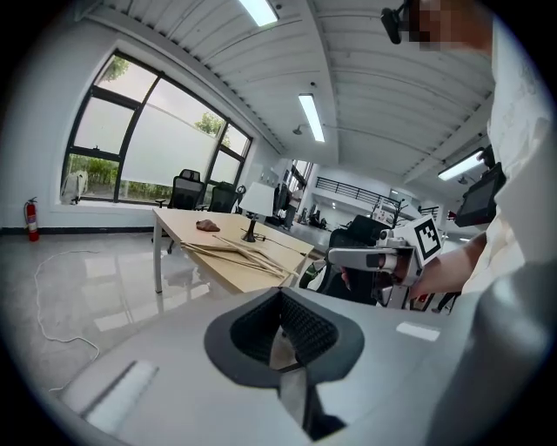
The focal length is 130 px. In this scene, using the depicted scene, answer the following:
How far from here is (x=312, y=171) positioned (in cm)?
442.0

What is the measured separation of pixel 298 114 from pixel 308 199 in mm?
2940

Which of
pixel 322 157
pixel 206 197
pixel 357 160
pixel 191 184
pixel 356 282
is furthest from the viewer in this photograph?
pixel 322 157

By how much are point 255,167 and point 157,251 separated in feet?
9.303

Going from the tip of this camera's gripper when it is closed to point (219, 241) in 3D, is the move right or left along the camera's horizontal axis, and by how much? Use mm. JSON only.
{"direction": "left", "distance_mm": 316}

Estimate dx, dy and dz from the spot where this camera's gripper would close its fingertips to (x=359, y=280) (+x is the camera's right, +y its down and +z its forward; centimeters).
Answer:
(13.9, 5.2, 9.5)

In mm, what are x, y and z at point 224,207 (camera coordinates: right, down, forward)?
(-1043, -299, 2464)

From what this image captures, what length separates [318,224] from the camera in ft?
15.217

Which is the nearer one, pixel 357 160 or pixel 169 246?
pixel 169 246

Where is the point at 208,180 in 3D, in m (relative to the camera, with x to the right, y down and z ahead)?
(-1.566, -0.952, 2.677)

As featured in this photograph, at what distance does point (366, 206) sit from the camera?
171.45 inches

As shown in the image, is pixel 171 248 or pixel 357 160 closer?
pixel 171 248

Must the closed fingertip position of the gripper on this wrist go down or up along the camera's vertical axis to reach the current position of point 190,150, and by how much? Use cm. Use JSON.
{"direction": "up", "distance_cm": 148.4}

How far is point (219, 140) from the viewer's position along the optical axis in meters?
2.507

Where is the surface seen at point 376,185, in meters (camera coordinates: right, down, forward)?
(3.783, -1.425, 4.256)

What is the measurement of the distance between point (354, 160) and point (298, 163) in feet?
6.332

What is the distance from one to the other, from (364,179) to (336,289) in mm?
5071

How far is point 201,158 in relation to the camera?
2.385 meters

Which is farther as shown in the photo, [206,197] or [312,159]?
[312,159]

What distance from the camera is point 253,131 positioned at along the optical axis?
2.924m

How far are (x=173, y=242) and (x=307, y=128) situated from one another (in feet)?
11.217

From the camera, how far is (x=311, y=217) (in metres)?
4.633

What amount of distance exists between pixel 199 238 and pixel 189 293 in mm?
887

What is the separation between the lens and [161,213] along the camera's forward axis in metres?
0.707

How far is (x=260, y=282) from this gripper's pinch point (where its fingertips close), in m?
0.374

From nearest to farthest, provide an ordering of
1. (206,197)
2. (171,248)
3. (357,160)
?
(171,248), (206,197), (357,160)

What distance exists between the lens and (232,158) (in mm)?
3057
